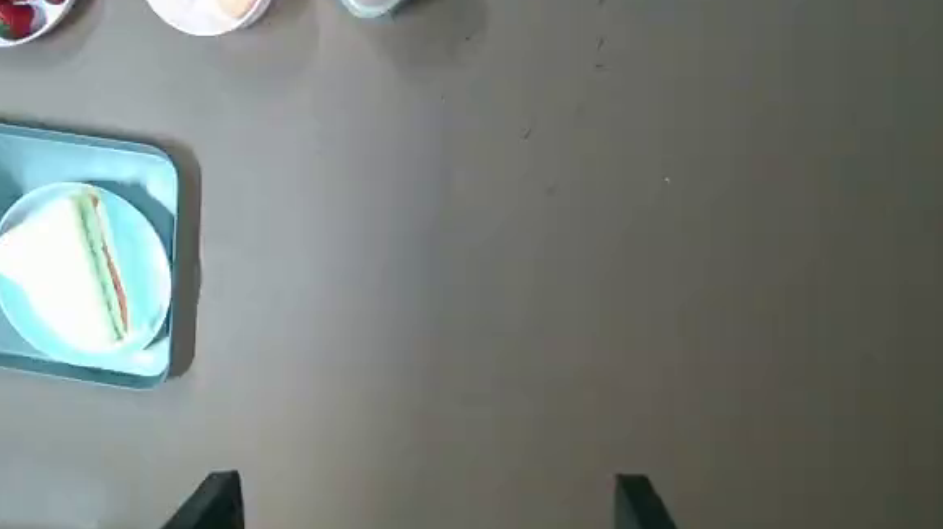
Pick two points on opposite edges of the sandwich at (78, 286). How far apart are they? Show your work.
Actual size ≈ 13.7 cm
Opposite edges: (31, 217), (119, 344)
Size in pixels = √((119 − 31)² + (344 − 217)²) = 155 px
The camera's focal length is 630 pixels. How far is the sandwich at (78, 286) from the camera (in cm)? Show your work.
Depth = focal length × actual size ÷ size in pixels = 630 × 13.7 ÷ 155 = 55.7 cm
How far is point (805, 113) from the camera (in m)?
0.550
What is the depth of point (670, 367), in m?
0.602
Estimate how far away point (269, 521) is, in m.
0.671
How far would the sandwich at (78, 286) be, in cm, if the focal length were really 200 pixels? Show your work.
Depth = focal length × actual size ÷ size in pixels = 200 × 13.7 ÷ 155 = 17.7 cm
